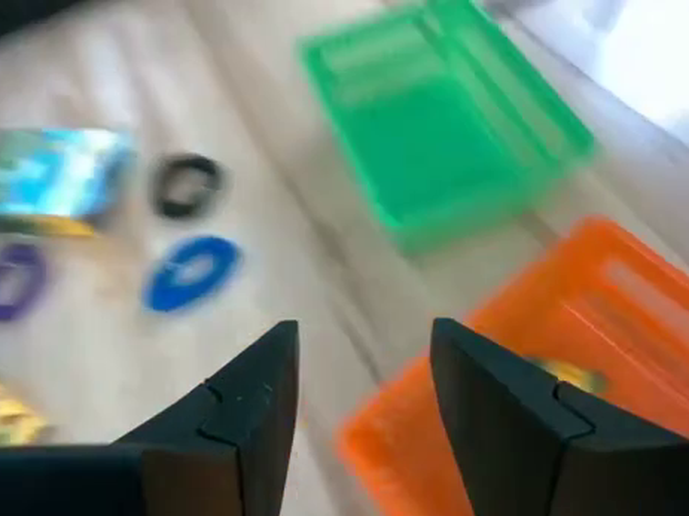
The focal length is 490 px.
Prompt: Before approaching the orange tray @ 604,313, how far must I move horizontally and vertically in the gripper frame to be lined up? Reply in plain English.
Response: To line the gripper up with the orange tray @ 604,313 in its own frame, it should move 5.0 in right and 2.0 in down.

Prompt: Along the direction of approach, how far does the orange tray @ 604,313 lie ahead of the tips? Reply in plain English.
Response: The forward offset of the orange tray @ 604,313 from the gripper's fingertips along the gripper's axis is 4.8 in.

